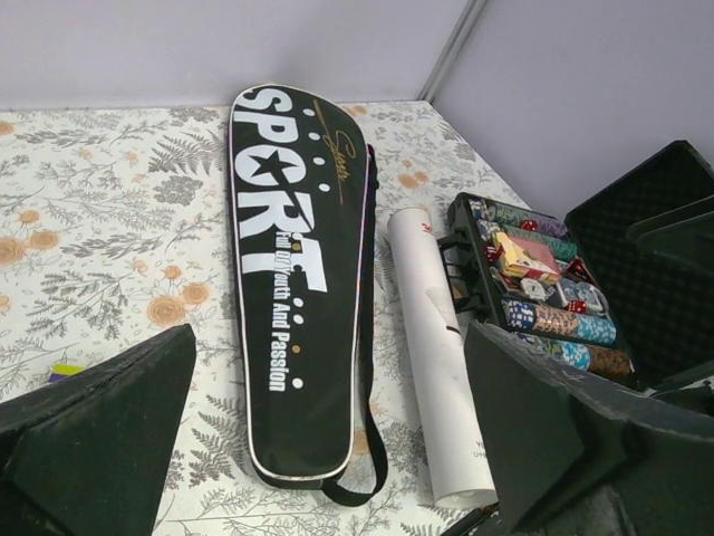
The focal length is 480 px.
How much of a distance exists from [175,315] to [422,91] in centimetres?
81.6

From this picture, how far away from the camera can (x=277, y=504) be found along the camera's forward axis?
436 millimetres

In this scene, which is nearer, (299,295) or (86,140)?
(299,295)

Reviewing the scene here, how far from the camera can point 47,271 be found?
0.496 meters

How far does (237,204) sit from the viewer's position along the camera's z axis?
639mm

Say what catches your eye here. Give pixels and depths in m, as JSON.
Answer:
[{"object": "long white tube", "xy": [435, 369], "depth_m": 0.536}]

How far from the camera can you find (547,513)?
9.4 cm

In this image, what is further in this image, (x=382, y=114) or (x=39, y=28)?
(x=382, y=114)

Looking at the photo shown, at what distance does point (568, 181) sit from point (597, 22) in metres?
0.268

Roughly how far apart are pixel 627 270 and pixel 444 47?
599 mm

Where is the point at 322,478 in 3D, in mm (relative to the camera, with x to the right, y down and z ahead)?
(-31, 192, 433)

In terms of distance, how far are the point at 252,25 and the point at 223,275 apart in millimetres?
427

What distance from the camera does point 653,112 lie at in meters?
0.787

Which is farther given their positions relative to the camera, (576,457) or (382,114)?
(382,114)

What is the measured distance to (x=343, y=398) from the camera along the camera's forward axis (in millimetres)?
491

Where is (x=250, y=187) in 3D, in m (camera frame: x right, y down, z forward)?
(-0.149, -0.112, 0.663)

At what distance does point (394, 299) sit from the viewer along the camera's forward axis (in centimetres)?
66.0

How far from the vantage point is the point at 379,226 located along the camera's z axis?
29.58 inches
